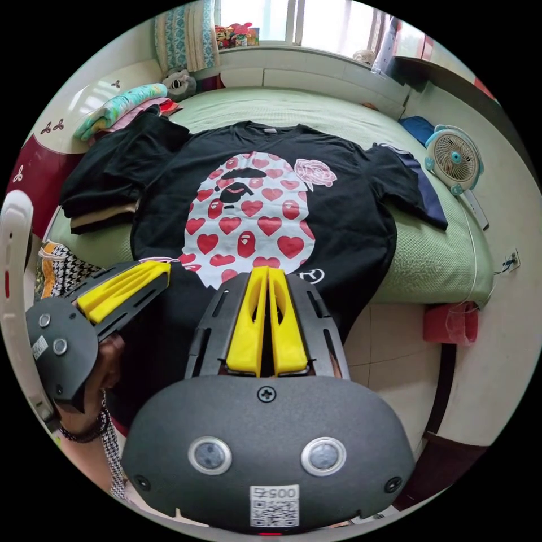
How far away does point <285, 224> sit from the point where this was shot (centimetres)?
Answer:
25.9 centimetres.
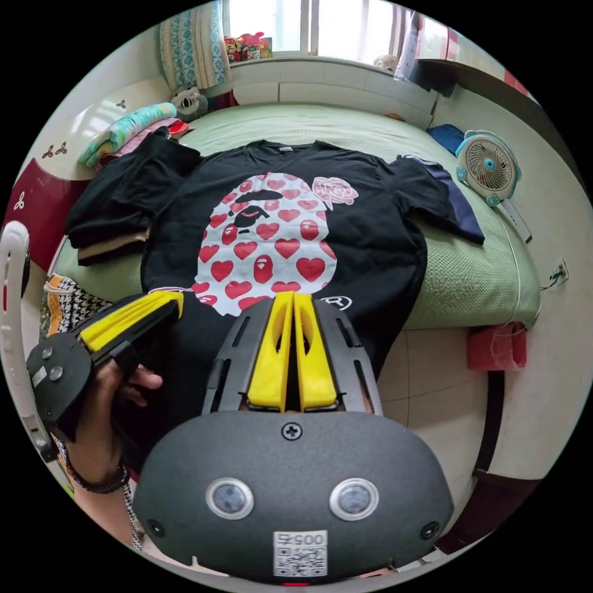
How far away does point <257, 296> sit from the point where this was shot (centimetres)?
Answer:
24.6 centimetres.
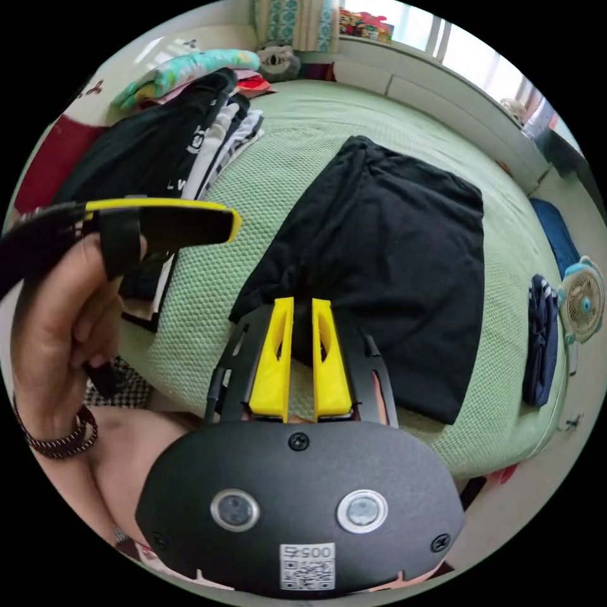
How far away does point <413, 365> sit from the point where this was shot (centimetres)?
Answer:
15.8 centimetres.
